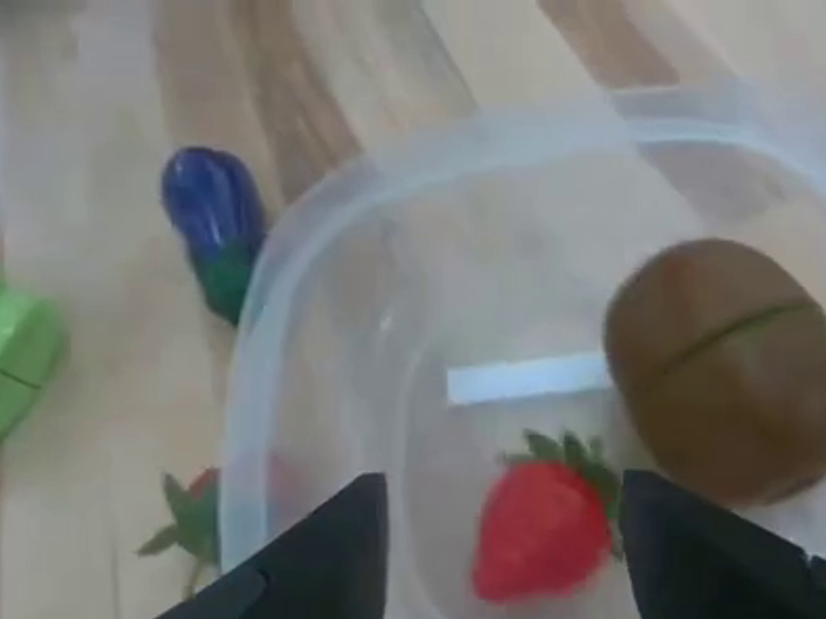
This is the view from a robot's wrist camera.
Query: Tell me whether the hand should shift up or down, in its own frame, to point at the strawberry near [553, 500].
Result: Go down.
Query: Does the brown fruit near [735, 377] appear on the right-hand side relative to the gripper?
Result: yes
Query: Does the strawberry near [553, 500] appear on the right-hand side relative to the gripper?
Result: yes
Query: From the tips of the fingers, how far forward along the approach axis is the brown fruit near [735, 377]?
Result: Estimated 4.1 centimeters.
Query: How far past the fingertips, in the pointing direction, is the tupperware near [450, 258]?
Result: About 14.6 centimeters along the axis.
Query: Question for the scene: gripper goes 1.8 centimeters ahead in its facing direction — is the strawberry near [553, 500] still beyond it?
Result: yes
